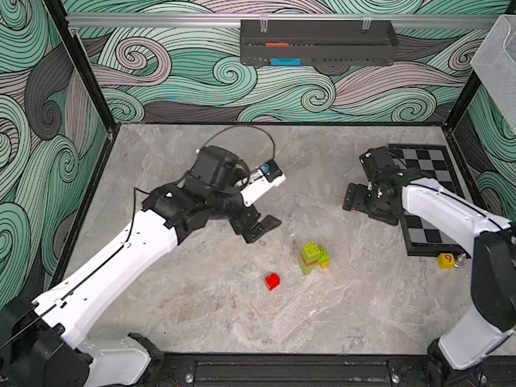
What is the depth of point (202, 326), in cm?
82.2
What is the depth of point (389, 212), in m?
0.84
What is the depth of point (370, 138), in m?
1.21
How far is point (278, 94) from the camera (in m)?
1.19
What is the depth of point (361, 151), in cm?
116.7
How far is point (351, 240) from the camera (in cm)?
95.8
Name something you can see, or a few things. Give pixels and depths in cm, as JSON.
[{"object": "red brick", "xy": [272, 281], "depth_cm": 86.5}]
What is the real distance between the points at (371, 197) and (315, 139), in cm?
44.1
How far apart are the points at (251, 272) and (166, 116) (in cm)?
64.4
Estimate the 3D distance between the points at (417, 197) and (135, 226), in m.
0.46
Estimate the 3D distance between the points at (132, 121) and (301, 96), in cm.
59.9
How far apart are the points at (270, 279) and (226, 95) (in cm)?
59.9
